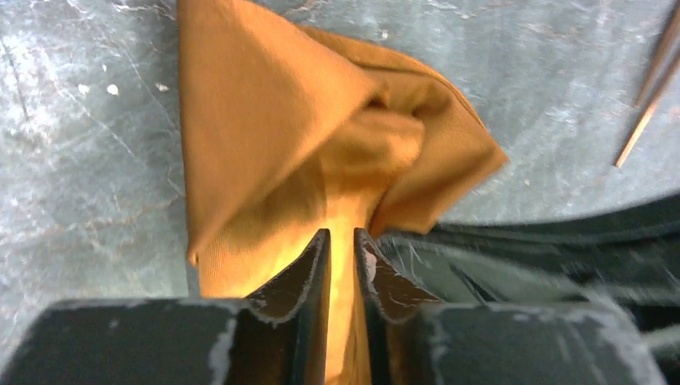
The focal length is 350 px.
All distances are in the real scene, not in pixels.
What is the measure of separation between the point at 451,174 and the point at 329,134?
0.061 meters

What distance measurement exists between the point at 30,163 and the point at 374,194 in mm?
122

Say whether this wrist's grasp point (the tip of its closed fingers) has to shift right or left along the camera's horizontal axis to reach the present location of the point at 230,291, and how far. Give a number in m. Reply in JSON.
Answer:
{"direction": "left", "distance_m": 0.046}

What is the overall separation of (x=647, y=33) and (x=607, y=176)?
0.120m

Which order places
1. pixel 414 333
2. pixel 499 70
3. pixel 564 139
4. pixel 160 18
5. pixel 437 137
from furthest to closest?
pixel 564 139, pixel 499 70, pixel 437 137, pixel 160 18, pixel 414 333

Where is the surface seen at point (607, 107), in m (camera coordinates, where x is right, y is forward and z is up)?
(0.199, 0.260, 0.066)

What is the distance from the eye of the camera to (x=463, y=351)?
3.6 cm

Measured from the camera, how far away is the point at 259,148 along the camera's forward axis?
11.9 cm

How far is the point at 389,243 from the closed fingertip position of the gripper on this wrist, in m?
0.022

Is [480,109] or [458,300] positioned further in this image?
[480,109]

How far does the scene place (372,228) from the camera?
0.542 ft

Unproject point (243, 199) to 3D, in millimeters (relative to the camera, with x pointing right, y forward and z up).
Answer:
(-37, 126, -2)

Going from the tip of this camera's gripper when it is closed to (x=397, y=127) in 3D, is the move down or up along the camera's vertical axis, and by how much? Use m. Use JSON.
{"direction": "up", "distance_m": 0.045}

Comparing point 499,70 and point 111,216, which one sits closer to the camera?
point 111,216

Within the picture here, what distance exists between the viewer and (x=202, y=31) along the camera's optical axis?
0.107m

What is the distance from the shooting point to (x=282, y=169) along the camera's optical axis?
123 mm

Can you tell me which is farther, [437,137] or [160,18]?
[437,137]

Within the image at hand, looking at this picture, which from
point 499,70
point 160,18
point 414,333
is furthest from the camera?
point 499,70

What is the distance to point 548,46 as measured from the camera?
7.79 inches

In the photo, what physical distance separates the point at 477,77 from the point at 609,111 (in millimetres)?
159

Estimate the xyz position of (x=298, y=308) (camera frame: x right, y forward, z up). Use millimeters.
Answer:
(-11, 78, -26)

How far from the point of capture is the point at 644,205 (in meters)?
0.129

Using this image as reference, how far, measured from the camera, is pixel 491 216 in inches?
9.44

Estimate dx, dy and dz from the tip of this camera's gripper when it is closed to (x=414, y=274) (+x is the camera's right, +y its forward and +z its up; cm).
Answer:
(3.3, 0.6, -1.8)

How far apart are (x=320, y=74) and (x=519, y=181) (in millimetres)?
183

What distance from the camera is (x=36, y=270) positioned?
0.115m

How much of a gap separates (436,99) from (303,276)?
0.098 meters
